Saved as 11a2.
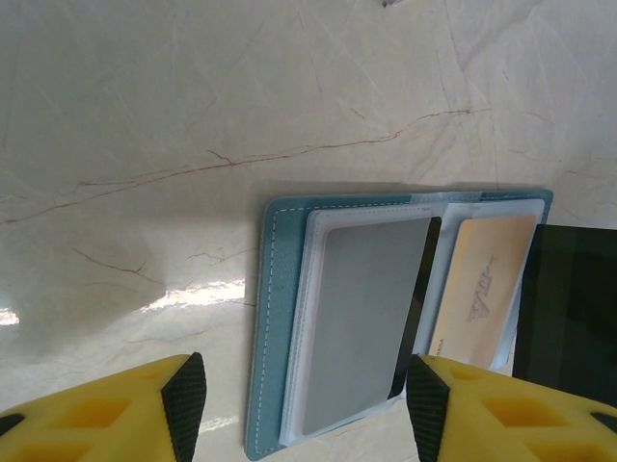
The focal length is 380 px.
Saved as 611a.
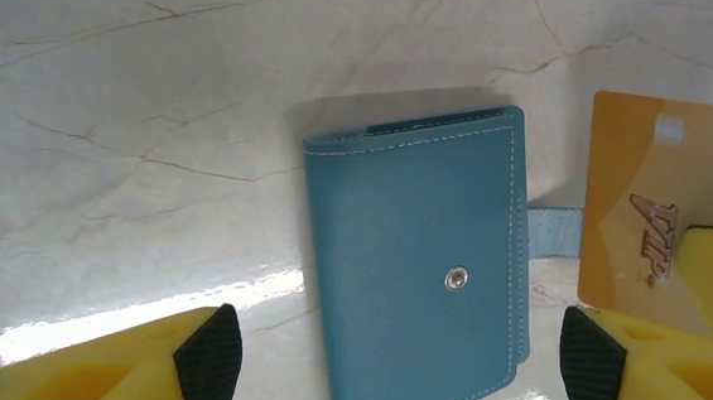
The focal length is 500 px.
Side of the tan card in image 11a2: right.
